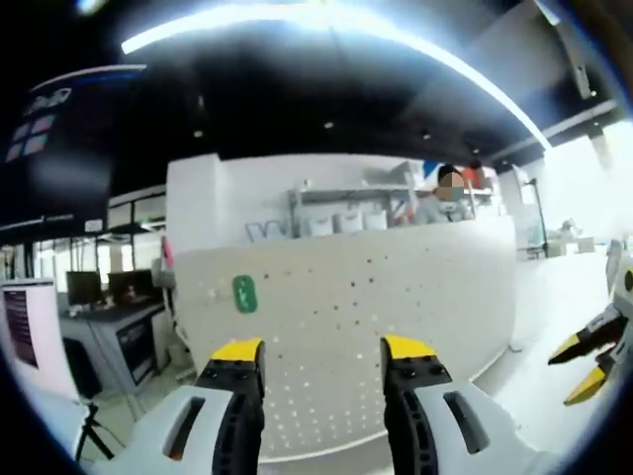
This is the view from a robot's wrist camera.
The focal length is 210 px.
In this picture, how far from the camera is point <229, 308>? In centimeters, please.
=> 21.9
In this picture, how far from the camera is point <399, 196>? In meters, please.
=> 2.790
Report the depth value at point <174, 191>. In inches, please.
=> 87.3
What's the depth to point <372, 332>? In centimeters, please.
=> 25.8
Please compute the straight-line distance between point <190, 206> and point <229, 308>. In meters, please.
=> 2.567
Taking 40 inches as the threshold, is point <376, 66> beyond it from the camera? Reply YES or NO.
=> YES
